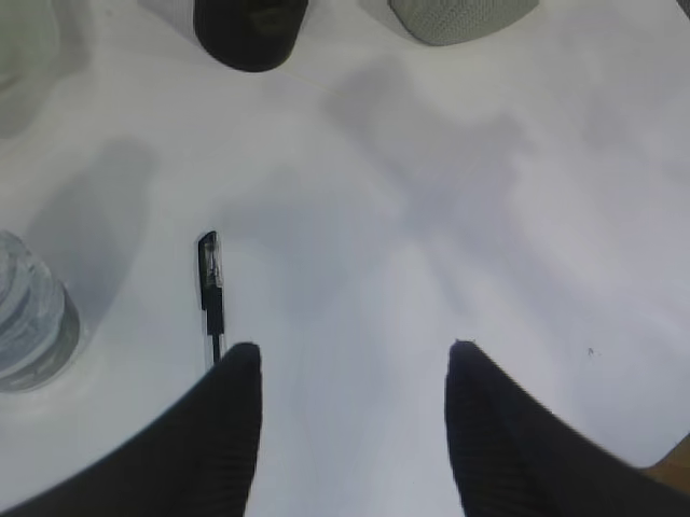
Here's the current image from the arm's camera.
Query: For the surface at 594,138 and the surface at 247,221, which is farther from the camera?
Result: The surface at 594,138 is farther.
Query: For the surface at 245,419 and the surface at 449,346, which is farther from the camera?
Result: The surface at 449,346 is farther.
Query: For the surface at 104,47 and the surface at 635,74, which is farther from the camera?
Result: The surface at 635,74 is farther.
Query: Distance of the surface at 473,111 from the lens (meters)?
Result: 0.466 m.
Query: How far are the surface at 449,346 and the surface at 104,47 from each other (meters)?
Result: Estimated: 0.322 m.
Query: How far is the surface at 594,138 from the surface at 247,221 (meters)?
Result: Close to 0.343 m.
